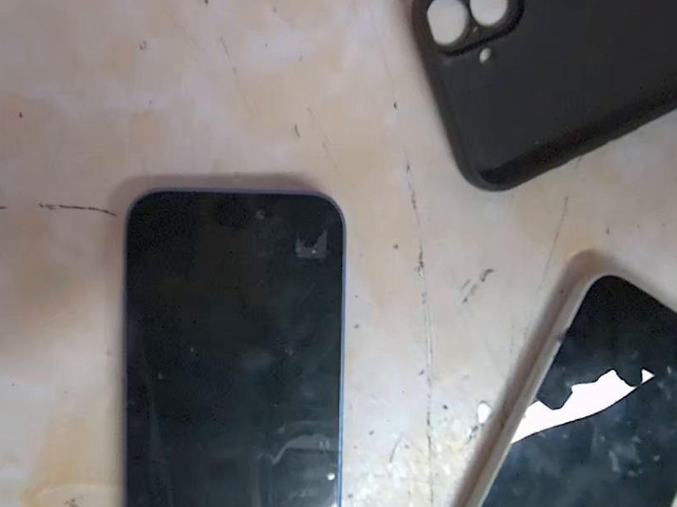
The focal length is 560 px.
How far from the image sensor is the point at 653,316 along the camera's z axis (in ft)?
0.713

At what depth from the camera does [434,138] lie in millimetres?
205

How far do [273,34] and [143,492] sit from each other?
14.9 centimetres

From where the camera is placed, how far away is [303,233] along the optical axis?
0.625ft

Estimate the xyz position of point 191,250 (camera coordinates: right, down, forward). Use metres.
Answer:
(-0.048, -0.001, 0.182)

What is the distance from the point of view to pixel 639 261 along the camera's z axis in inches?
8.94

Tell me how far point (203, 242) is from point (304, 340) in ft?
0.151

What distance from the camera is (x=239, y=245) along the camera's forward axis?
186mm

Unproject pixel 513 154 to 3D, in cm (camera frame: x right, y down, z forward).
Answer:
(6.3, -3.4, 21.1)

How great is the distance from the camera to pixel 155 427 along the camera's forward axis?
184mm

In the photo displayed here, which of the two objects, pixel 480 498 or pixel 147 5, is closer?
pixel 147 5

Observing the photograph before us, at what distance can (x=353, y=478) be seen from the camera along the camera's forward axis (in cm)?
20.7

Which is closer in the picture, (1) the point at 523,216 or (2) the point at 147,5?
(2) the point at 147,5

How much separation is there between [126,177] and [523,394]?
0.158 m

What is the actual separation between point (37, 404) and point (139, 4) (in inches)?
4.97

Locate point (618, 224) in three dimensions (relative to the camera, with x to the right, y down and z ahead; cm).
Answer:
(10.6, -1.1, 22.4)

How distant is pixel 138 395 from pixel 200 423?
22 millimetres

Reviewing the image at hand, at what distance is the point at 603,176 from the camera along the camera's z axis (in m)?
0.221

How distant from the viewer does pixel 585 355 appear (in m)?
0.213

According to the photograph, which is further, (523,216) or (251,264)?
(523,216)

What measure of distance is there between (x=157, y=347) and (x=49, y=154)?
0.222ft
